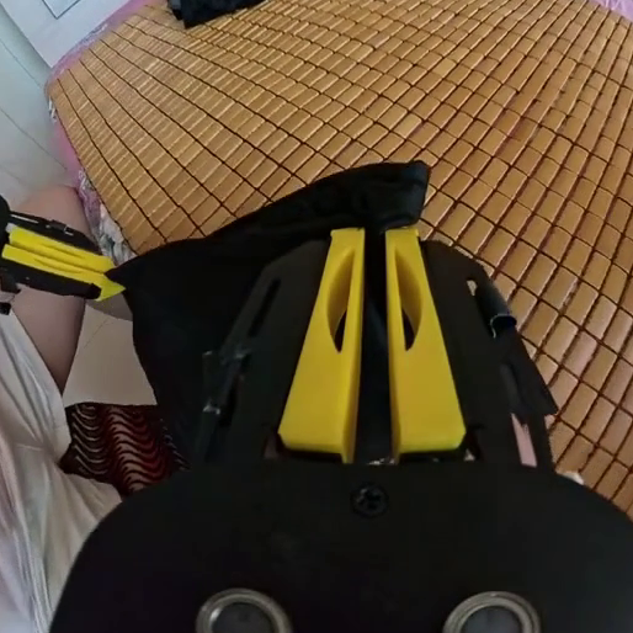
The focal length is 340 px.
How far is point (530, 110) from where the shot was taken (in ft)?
1.208

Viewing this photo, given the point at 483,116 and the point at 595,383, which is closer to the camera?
the point at 595,383

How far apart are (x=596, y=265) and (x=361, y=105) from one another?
15.41 inches

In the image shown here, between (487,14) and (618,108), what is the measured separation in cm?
31.6

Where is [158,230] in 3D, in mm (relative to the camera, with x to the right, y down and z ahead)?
(-236, -114, 474)

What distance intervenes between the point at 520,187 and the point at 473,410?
40.6 centimetres

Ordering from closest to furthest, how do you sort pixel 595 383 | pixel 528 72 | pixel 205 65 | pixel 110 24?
pixel 595 383
pixel 528 72
pixel 205 65
pixel 110 24

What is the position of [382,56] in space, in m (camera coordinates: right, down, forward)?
(0.100, -0.423, 0.449)

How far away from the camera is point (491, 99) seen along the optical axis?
0.388 meters

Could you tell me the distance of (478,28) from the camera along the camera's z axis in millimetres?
416

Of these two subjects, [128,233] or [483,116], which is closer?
[483,116]

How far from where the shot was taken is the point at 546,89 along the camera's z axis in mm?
364

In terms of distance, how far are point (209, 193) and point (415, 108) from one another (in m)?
0.326

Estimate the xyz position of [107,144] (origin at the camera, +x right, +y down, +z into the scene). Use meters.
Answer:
(-0.430, -0.308, 0.567)

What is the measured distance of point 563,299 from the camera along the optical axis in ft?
1.034

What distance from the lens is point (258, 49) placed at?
1.716 feet

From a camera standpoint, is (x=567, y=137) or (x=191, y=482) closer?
(x=191, y=482)

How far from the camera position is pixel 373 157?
41.2 cm

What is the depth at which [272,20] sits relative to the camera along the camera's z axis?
1.774 ft

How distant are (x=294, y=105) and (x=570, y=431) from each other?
569 mm

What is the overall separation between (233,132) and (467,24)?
469 mm

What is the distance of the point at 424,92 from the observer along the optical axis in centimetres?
41.7

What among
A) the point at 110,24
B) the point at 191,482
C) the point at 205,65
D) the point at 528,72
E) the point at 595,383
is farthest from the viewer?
the point at 110,24
